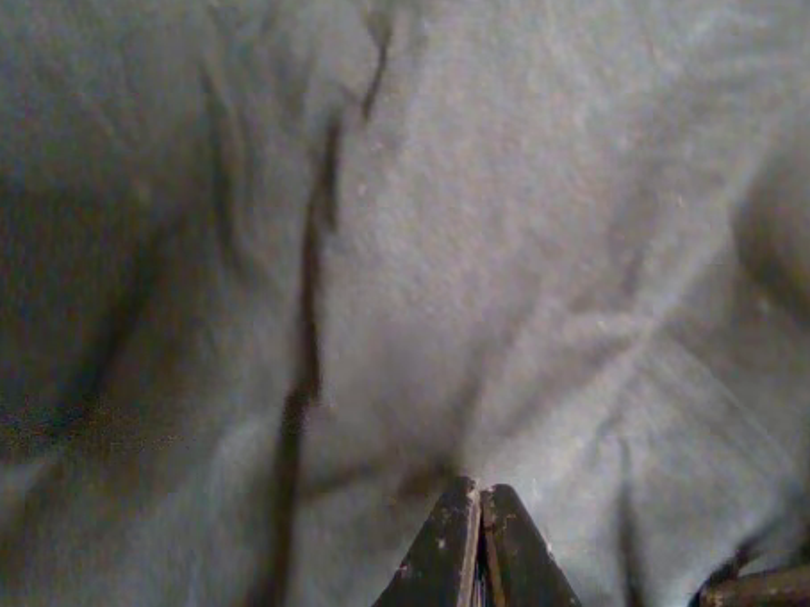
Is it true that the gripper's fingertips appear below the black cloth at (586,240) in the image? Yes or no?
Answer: yes
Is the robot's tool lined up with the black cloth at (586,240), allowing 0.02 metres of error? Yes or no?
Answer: no
